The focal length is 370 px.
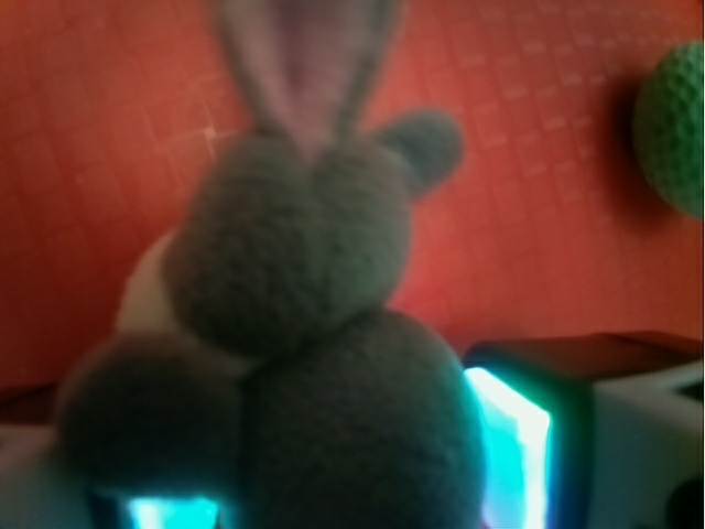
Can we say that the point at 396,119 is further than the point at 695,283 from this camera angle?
No

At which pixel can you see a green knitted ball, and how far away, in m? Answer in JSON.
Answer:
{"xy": [672, 126], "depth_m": 0.063}

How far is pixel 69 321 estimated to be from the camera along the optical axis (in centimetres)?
6.1

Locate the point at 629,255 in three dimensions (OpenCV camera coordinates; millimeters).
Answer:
(74, -4, 86)

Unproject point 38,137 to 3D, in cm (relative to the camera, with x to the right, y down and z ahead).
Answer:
(-5.0, -2.2, 5.7)

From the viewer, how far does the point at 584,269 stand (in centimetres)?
8.2

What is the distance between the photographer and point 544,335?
0.081 m

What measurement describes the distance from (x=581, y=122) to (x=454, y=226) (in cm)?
4.0

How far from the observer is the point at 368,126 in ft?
0.203

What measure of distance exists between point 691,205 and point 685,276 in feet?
0.125

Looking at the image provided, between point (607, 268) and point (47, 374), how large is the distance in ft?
0.397

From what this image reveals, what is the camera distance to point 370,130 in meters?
0.062

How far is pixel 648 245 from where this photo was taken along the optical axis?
0.087m

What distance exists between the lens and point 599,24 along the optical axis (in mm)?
79

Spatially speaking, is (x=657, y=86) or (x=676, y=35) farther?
(x=676, y=35)

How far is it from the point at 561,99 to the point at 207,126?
0.247ft

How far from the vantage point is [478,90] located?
0.072 metres
